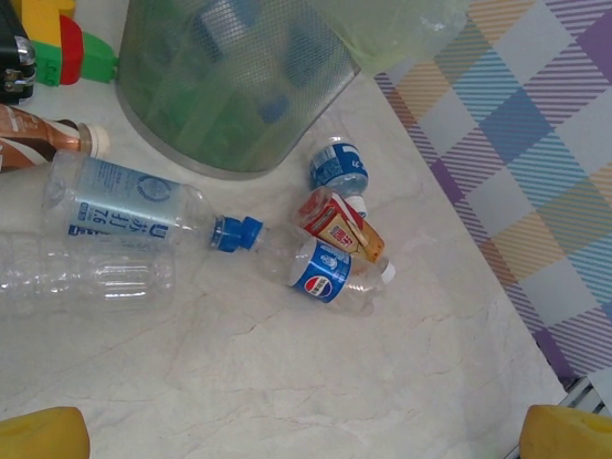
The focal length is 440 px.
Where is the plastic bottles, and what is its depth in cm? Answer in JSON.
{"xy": [119, 211], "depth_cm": 33.5}
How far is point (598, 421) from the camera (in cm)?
8.1
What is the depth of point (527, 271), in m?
0.723
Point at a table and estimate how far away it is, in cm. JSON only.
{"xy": [285, 399], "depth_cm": 39.1}
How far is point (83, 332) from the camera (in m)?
0.329
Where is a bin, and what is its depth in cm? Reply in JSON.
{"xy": [230, 100], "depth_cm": 39.8}
